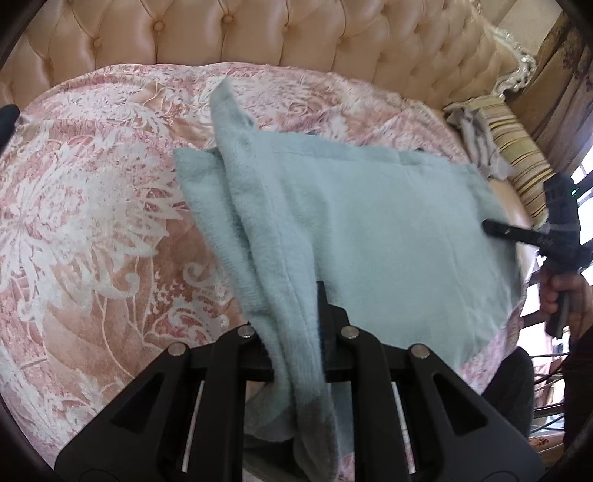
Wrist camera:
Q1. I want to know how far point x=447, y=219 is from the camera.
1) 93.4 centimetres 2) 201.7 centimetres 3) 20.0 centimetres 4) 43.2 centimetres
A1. 3) 20.0 centimetres

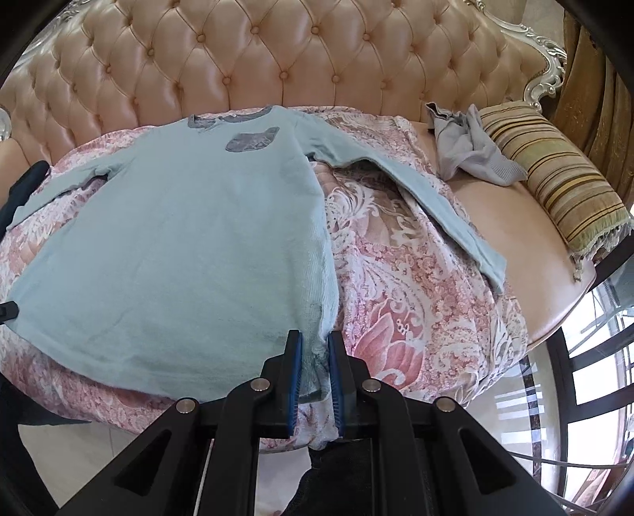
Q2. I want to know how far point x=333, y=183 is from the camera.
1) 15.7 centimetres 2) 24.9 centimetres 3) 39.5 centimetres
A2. 2) 24.9 centimetres

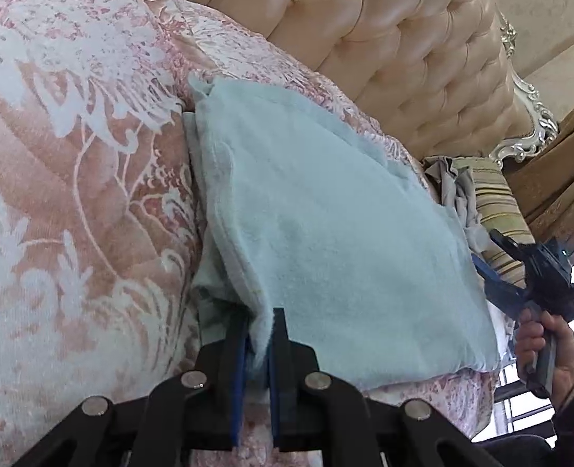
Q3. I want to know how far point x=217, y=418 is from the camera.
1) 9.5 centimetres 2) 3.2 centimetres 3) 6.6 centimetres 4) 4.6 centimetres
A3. 3) 6.6 centimetres

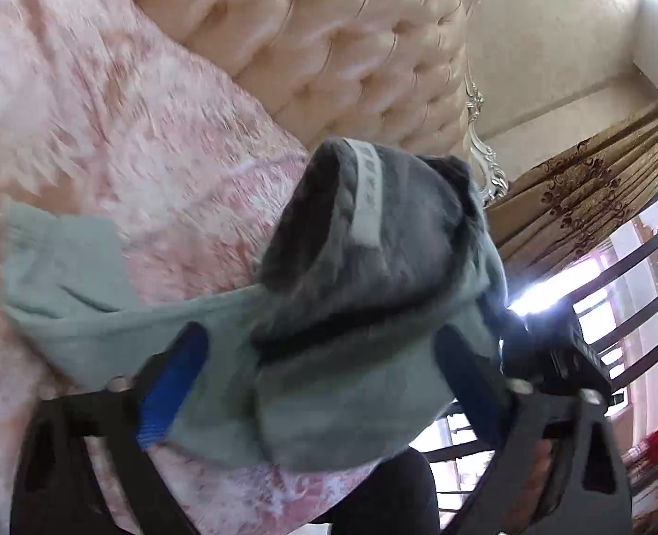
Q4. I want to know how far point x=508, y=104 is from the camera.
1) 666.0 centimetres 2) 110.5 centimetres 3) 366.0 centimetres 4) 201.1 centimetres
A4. 2) 110.5 centimetres

